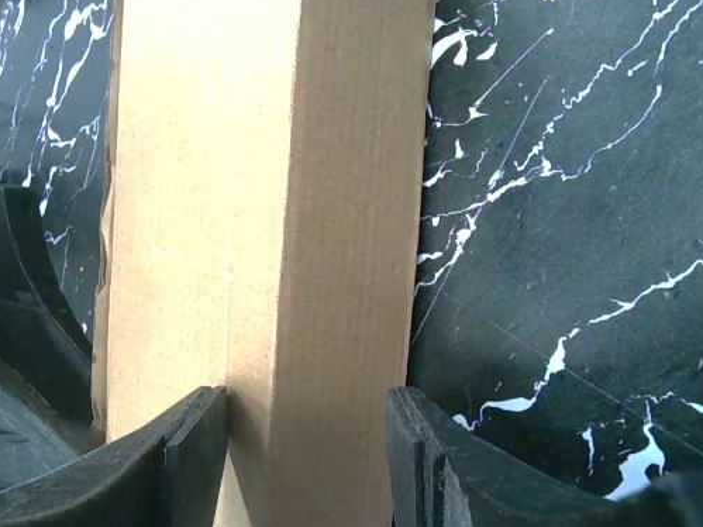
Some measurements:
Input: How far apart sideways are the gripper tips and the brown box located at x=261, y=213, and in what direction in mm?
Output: left by 10 mm
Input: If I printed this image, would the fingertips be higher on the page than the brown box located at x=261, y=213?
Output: no
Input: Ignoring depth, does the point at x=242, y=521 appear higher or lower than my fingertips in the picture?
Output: lower
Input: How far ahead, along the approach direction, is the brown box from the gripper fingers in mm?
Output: 28 mm
